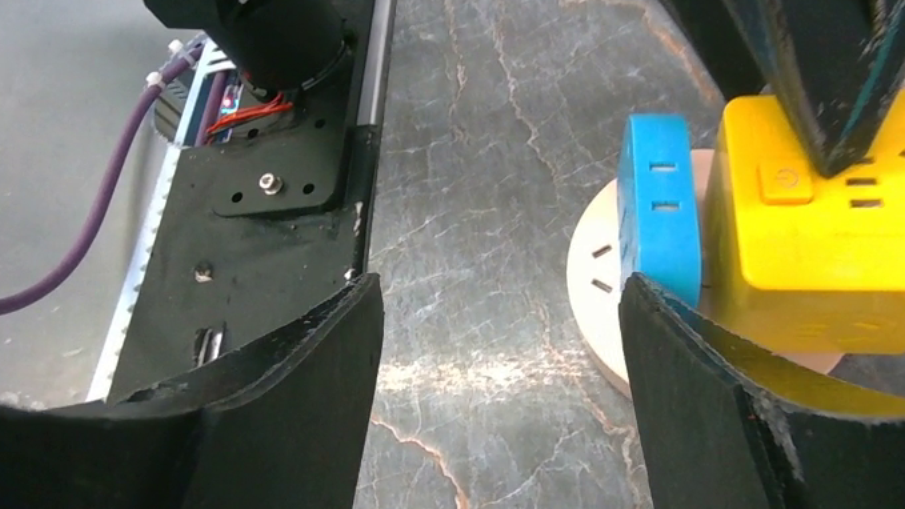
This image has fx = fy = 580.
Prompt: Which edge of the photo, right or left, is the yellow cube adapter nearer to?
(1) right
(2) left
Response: (1) right

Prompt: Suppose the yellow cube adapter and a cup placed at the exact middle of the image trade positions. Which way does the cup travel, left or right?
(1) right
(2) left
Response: (1) right

